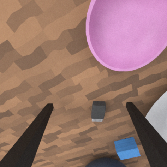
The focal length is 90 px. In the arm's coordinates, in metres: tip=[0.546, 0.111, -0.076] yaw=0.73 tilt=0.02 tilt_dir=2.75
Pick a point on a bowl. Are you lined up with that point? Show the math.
Bowl: at (130, 29)
Spot straight below the gripper: (89, 98)
Gap right in the picture ≈ 0.046 m
Gap up in the picture ≈ 0.096 m
Picture right, in the arm's axes = (cos(yaw), sin(yaw)) = (cos(0.73), sin(0.73)) = (0.745, 0.667)
Picture up, in the arm's axes = (-sin(yaw), cos(yaw)) = (-0.667, 0.745)
Move = gap right × picture right + gap up × picture up = 0.046 × (0.745, 0.667) + 0.096 × (-0.667, 0.745) = (-0.030, 0.102) m
New position = tip + move = (0.546, 0.111) + (-0.030, 0.102) = (0.516, 0.213) m
Distance to move = √((-0.030)² + 0.102²) = 0.106 m
Lined up (within 0.02 m)? 0.106 ≥ 0.02, so no
